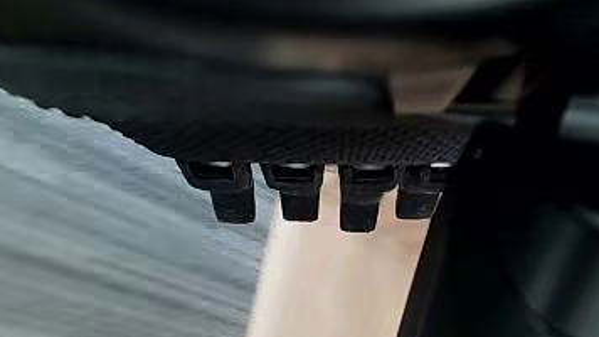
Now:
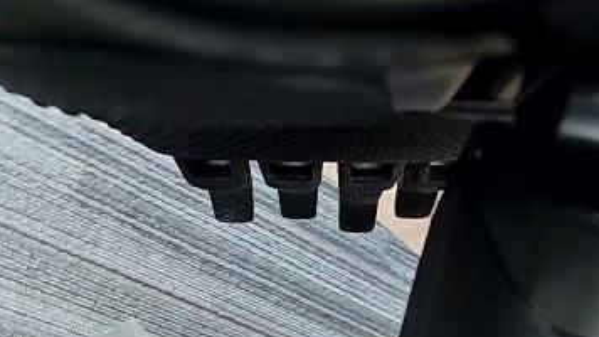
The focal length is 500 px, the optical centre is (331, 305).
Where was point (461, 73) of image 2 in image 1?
on the gripper
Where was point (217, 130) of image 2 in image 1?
on the gripper
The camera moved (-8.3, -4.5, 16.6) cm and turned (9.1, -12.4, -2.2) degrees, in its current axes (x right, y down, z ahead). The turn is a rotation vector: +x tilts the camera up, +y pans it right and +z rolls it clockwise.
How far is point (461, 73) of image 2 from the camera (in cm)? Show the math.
In image 1: it moves with the camera, so can't triangulate
Depth by eye ≈ 4.7 cm
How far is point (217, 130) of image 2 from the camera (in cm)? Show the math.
In image 1: it moves with the camera, so can't triangulate
Depth by eye ≈ 7.4 cm
